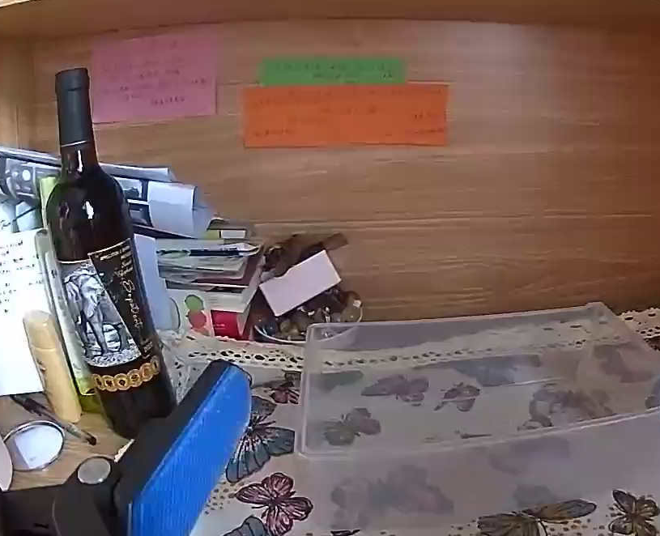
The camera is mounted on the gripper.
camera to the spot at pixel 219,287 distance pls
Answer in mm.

441 millimetres.

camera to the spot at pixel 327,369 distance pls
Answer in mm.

450 millimetres.

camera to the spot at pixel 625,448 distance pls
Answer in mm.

261 millimetres.

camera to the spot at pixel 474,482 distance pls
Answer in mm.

266 millimetres.

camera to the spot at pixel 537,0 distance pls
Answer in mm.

305 millimetres.

